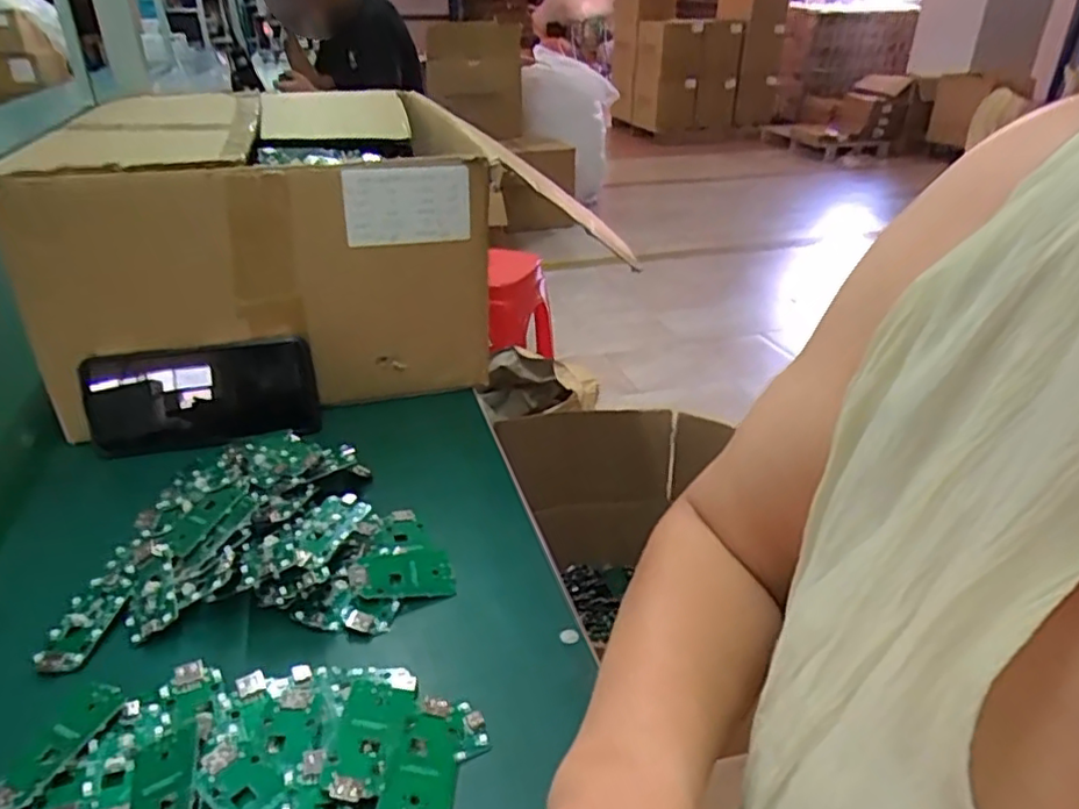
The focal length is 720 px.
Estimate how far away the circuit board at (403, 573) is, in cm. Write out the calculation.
Opposite edges: (349, 575), (452, 572)
Physical size ≈ 6.4 cm
Apparent size = √((452 − 349)² + (575 − 572)²) = 103 px
Distance from the camera = focal length × physical size ÷ apparent size = 720 × 6.4 ÷ 103 = 44.7 cm
